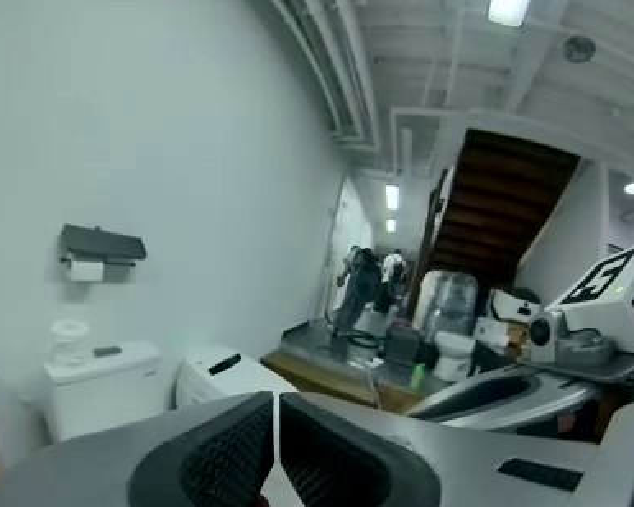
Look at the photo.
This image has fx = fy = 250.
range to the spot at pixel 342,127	243 centimeters.
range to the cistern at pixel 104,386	46 centimeters.
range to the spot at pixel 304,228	237 centimeters.
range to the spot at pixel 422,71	175 centimeters.
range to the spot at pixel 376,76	194 centimeters.
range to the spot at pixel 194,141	95 centimeters.
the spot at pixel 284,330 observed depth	239 centimeters.
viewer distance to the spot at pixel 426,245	385 centimeters.
